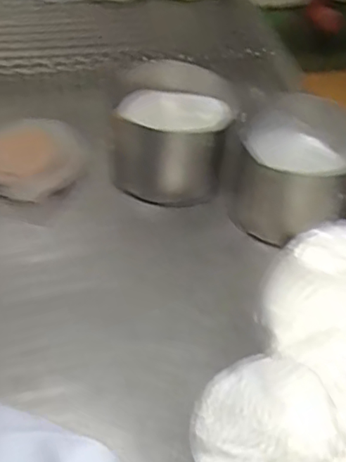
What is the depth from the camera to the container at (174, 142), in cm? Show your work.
Edge pixels: (174, 60), (174, 206)
Real size across the line of sight ≈ 17.6 cm
Size in pixels = 206 - 60 = 146 px
Focal length ≈ 550 px
Depth = focal length × real size / size in pixels = 550 × 17.6 / 146 = 66.3 cm
